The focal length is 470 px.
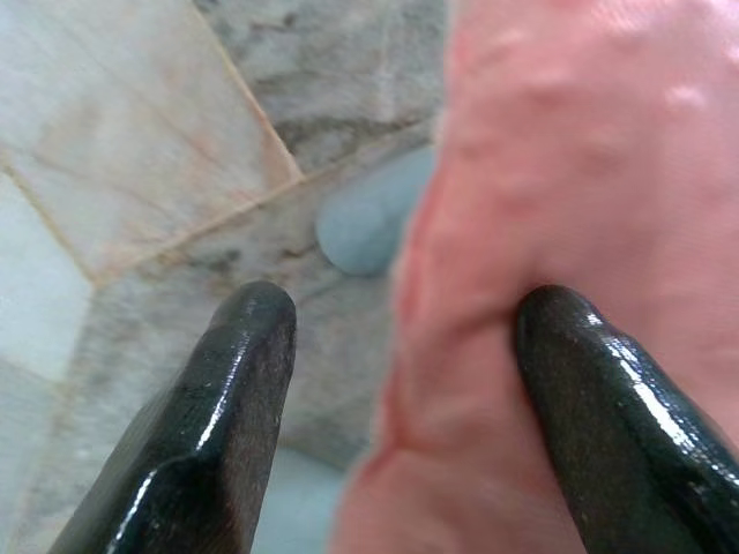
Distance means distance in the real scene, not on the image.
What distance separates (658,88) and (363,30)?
0.497 metres

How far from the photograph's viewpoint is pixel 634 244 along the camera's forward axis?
100 mm

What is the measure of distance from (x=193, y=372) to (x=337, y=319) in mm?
383

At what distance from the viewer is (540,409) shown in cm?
8.5

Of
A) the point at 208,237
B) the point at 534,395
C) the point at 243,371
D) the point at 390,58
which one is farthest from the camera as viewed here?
the point at 390,58

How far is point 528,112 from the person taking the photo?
100 millimetres

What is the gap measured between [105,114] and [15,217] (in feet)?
0.358

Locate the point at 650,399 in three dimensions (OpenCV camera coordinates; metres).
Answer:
(0.037, 0.016, 0.063)

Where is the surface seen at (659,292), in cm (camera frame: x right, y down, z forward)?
(6.1, 0.3, 9.9)

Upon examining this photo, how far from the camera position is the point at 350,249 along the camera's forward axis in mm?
439

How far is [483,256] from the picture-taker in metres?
0.097

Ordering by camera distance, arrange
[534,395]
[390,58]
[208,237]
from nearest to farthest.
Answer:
[534,395] → [208,237] → [390,58]

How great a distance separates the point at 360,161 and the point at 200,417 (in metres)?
0.452

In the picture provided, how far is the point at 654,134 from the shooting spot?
0.100 m

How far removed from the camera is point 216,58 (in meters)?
0.440

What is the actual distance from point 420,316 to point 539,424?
31mm

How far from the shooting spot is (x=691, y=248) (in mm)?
100

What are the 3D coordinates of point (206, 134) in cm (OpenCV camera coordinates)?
(-15.2, -13.0, 42.1)

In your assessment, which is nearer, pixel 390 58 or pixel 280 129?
pixel 280 129

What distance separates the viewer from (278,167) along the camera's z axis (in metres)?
0.446

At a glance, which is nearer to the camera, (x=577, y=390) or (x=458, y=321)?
(x=577, y=390)

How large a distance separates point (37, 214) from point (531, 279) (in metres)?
0.384

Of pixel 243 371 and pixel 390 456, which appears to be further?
pixel 390 456
